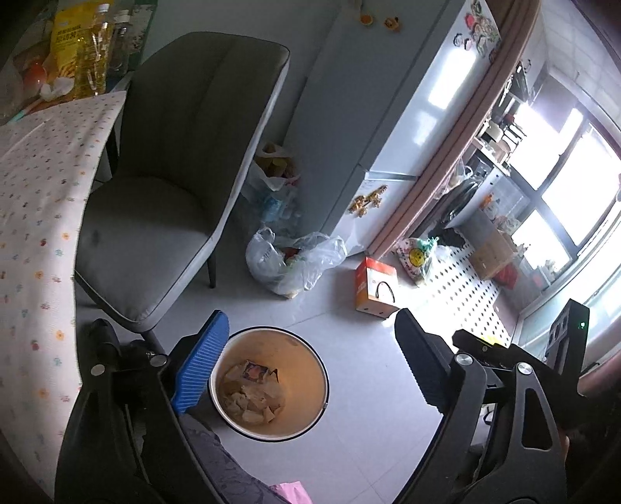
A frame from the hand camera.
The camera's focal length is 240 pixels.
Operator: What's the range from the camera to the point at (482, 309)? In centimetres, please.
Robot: 156.4 centimetres
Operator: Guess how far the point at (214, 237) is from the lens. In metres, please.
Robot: 0.560 metres
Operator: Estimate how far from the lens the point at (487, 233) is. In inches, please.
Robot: 83.7 inches
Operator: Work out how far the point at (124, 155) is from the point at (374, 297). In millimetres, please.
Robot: 1139 millimetres
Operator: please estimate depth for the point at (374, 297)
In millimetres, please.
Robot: 1061 millimetres
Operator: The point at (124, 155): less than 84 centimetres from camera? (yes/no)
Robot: yes
